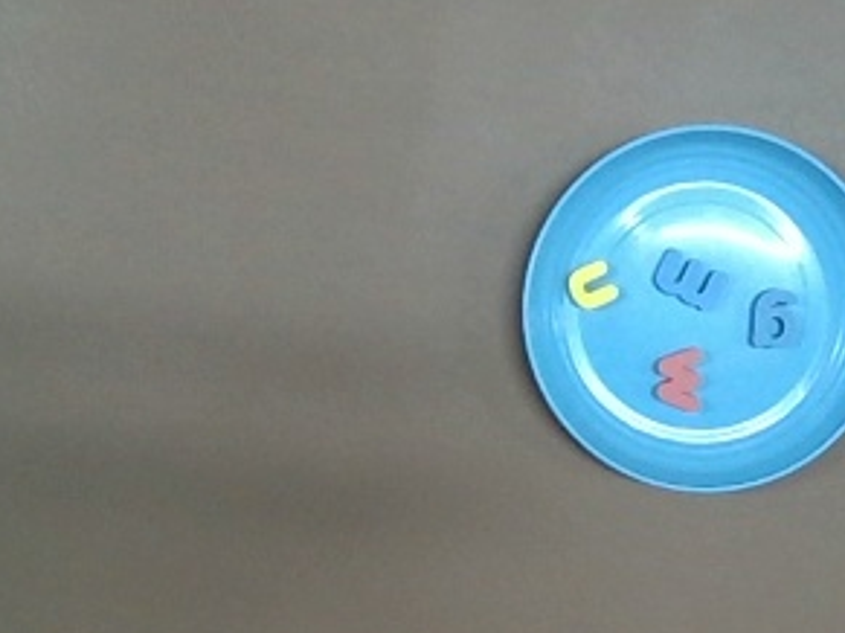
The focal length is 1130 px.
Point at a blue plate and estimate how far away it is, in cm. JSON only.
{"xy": [707, 286], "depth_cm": 61.7}
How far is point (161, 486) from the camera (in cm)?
63.5
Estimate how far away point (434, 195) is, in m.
0.621
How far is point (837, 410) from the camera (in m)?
0.608
